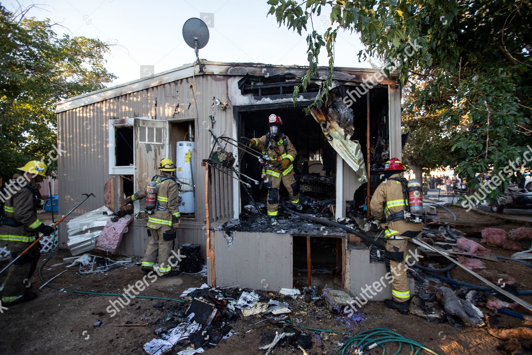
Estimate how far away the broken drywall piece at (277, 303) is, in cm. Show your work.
Endpoints: (266, 304), (288, 304)
Physical size ≈ 33.4 cm
Size in the image = 288 - 266 = 22 px
Focal length ≈ 250 px
Distance from the camera = focal length · physical size / size in the image = 250 · 33.4 / 22 = 379.5 cm
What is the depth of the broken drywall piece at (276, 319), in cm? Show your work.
Endpoints: (265, 316), (288, 317)
Physical size ≈ 32.7 cm
Size in the image = √((288 - 265)² + (317 - 316)²) = 23 px
Distance from the camera = focal length · physical size / size in the image = 250 · 32.7 / 23 = 355.4 cm
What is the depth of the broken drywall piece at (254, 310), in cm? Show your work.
Endpoints: (242, 312), (267, 305)
Physical size ≈ 38.8 cm
Size in the image = √((267 - 242)² + (312 - 305)²) = 26 px
Distance from the camera = focal length · physical size / size in the image = 250 · 38.8 / 26 = 373.1 cm
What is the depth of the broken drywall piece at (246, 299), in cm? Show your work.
Endpoints: (237, 300), (258, 300)
Physical size ≈ 33.6 cm
Size in the image = 258 - 237 = 21 px
Distance from the camera = focal length · physical size / size in the image = 250 · 33.6 / 21 = 400.0 cm
